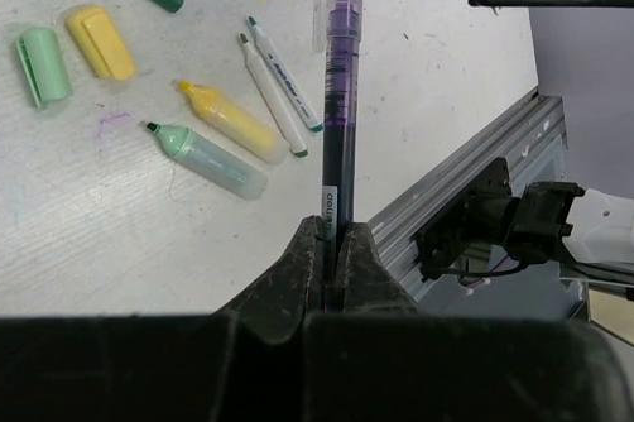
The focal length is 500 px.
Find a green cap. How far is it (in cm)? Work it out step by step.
Location: (42, 65)
Endpoints: (31, 27), (56, 102)
Size in pixels = sqrt((56 - 31)**2 + (102 - 27)**2) = 79 px
Real size ~ 4.2 cm
Depth = focal length * real size / size in pixels = 500 * 4.2 / 79 = 26.6 cm
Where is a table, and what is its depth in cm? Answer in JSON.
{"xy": [39, 235], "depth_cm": 29.7}
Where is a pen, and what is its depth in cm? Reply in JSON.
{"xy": [336, 109], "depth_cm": 14.4}
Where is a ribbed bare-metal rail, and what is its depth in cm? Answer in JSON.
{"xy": [469, 166], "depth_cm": 63.0}
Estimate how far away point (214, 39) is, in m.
0.36
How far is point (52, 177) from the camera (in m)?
0.30
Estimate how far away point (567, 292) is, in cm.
91.1
